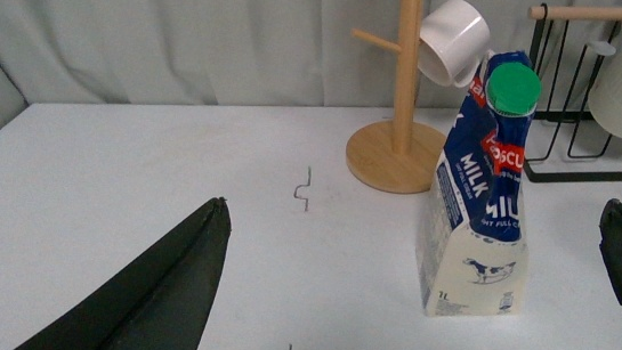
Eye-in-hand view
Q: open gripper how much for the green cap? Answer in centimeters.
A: Approximately 3 centimeters
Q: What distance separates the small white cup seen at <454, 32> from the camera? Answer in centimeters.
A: Approximately 46 centimeters
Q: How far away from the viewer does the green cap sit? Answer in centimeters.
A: Approximately 27 centimeters
